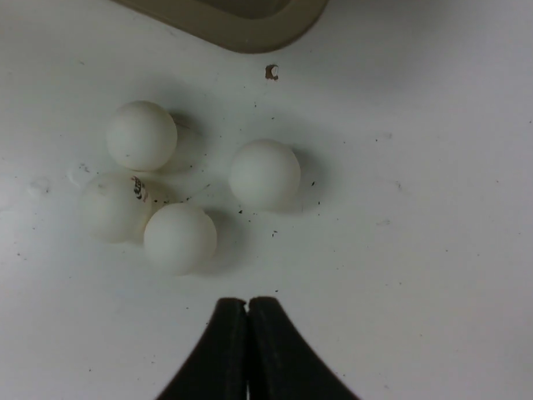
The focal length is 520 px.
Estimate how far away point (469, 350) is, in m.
0.296
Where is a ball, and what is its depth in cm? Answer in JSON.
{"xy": [141, 132], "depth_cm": 28.2}
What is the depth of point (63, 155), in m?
0.320
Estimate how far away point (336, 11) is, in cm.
32.3
